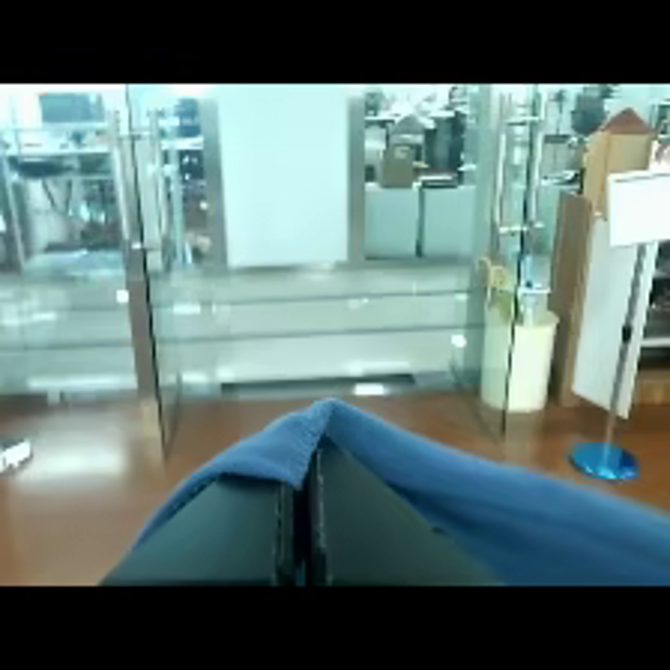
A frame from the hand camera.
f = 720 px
Camera distance of the point at column 348, row 372? In cm, please. Answer in JSON.
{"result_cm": 296}
What's the depth to the point at column 447, row 339? In cm, please. Answer in JSON.
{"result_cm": 295}
How far does the point at column 348, row 372 sit from the point at column 447, row 339? In cm, please. Answer in JSON.
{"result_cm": 43}
